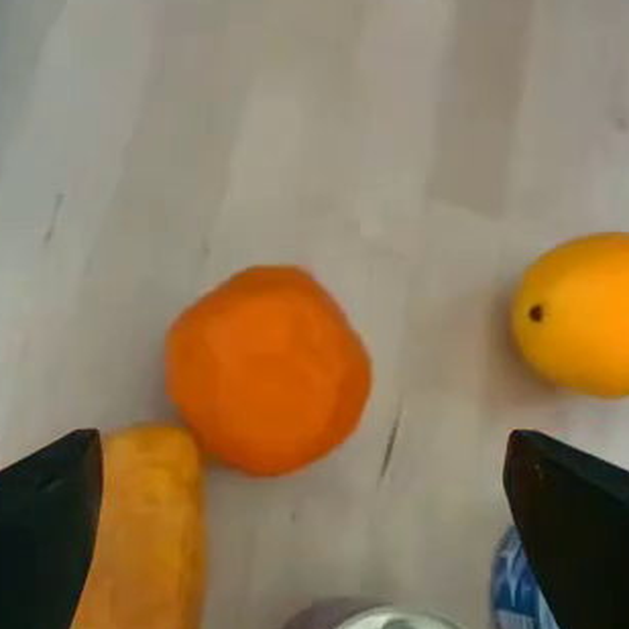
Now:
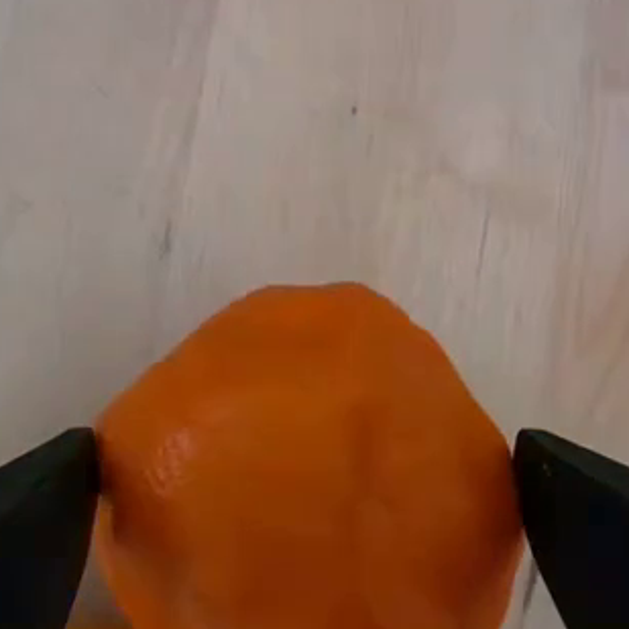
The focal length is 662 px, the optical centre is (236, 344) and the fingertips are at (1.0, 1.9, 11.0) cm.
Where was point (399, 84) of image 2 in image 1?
[332, 188]
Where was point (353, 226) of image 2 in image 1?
[307, 257]
